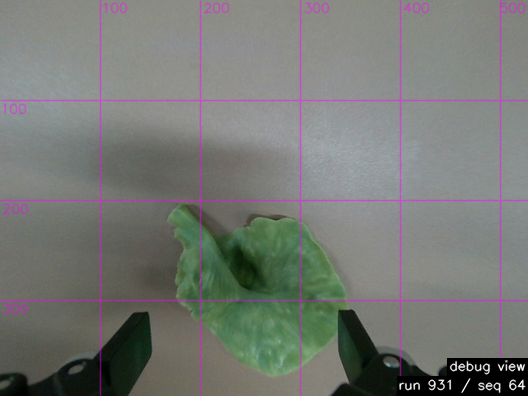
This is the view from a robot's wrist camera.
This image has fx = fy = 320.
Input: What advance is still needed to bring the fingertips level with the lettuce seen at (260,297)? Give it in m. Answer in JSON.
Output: {"result_m": 0.060}
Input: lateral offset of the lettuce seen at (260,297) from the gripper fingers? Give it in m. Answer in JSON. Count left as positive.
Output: {"left_m": -0.007}
